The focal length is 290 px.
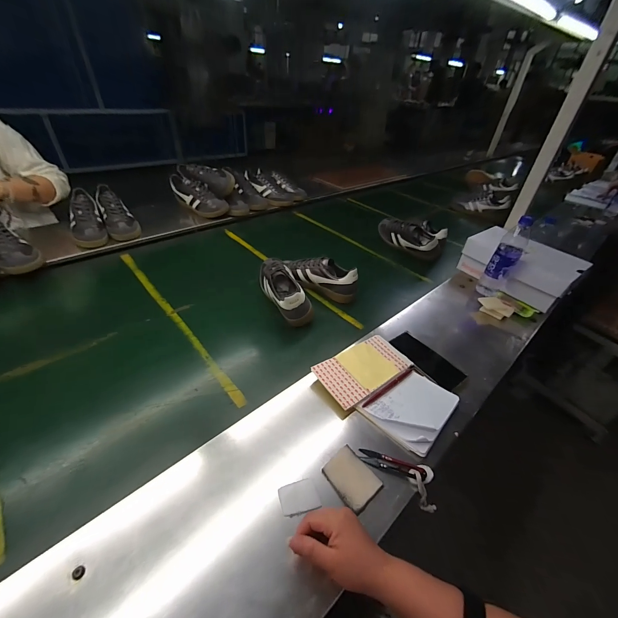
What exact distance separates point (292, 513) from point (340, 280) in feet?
1.76

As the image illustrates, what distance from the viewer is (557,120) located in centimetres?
77.7

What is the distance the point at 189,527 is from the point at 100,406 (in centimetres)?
46.7

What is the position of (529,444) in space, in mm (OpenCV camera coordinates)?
(1073, 656, 1354)

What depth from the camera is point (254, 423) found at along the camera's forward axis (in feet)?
3.52

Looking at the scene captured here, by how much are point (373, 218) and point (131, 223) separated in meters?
1.04

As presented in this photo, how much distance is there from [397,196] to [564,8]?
42.69 inches

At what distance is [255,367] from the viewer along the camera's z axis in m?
1.18

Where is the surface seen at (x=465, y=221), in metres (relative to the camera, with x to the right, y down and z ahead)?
(0.781, -0.436, 1.434)

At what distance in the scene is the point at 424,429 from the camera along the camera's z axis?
0.47 m

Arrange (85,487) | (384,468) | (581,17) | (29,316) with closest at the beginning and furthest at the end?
(384,468), (85,487), (29,316), (581,17)

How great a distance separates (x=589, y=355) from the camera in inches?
46.40

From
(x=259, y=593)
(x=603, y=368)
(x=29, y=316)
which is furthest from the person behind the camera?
(x=603, y=368)

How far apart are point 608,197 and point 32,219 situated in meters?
2.68

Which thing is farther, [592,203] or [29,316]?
[592,203]

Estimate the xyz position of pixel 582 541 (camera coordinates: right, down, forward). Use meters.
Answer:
(1.168, 0.986, 1.172)

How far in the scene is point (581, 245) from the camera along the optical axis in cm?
158.2

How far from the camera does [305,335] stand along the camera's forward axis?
1130 millimetres

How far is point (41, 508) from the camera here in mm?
611

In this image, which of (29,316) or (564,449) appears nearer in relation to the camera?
(29,316)

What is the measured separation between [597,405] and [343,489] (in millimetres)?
1426

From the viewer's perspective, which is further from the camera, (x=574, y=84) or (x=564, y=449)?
(x=564, y=449)

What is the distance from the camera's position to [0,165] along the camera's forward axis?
87.9 cm
